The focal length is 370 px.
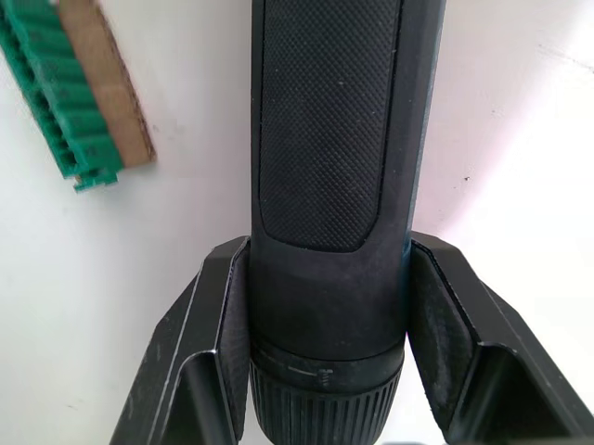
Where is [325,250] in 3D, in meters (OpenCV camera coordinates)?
(0.005, 0.006, 0.070)

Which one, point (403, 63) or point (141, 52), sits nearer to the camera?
point (403, 63)

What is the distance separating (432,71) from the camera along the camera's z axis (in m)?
0.065

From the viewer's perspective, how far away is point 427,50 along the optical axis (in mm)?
62

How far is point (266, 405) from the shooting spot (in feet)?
0.283

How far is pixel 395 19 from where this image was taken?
0.193ft

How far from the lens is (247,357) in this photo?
81 millimetres

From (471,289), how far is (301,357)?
37 mm

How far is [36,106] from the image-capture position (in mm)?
84

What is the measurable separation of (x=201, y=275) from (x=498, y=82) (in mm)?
82

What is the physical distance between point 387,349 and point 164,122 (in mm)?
81

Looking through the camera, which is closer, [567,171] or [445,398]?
[445,398]

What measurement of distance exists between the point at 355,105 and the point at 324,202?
0.71 inches

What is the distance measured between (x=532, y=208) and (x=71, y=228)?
0.134 metres

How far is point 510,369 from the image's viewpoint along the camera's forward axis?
0.056 metres

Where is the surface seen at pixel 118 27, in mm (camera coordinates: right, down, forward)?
(-47, -50, 93)

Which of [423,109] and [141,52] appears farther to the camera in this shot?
[141,52]

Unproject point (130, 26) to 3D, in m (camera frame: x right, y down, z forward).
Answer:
(-0.043, -0.050, 0.093)

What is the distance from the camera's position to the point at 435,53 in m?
0.064

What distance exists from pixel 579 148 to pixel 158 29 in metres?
0.112

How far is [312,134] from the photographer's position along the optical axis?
0.065 meters
